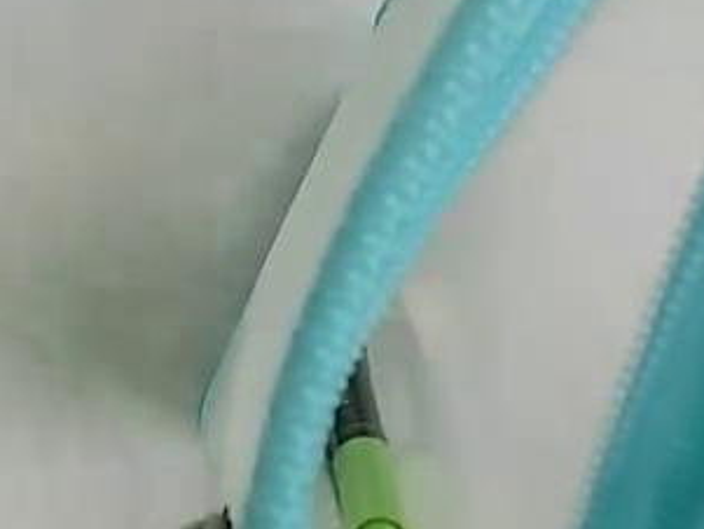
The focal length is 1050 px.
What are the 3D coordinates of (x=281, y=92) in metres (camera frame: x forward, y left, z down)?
(0.309, 0.020, -0.050)

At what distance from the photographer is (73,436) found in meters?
0.29

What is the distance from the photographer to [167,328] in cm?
29.9

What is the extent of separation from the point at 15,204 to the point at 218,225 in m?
0.06

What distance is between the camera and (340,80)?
31.0 cm

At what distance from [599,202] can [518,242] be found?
0.03m

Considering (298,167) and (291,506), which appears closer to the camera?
(291,506)

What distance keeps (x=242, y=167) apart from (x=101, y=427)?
8.5 cm

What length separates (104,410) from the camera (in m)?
0.30

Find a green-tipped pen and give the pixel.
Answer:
[368,509]

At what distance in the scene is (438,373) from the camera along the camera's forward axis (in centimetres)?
29.9

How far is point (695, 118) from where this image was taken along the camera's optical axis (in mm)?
307

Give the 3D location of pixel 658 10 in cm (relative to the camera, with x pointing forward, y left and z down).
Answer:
(31.3, -8.7, -7.2)

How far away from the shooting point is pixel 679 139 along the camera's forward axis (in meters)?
0.31

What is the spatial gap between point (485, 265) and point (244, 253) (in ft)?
0.23

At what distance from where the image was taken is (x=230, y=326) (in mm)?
299

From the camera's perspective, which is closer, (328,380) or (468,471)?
(328,380)
